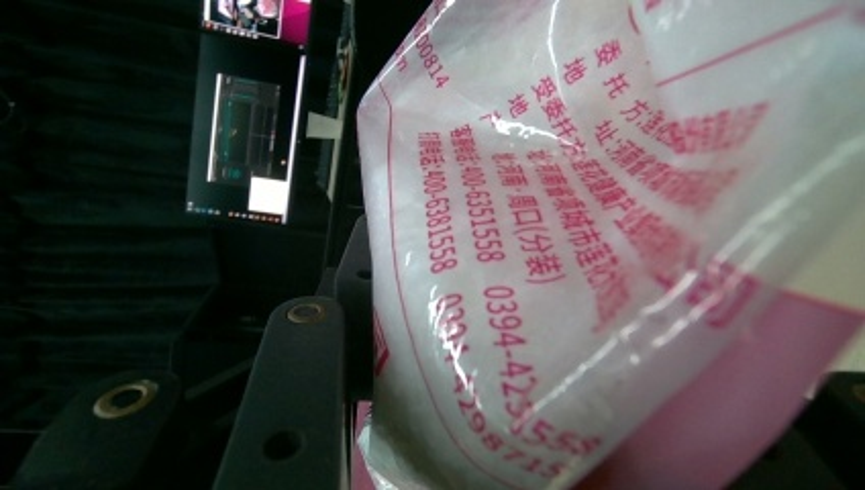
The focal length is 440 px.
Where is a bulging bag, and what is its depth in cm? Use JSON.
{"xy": [592, 131], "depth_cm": 9.4}
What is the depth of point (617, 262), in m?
0.07
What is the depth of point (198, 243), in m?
2.81
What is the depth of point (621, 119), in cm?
9.0
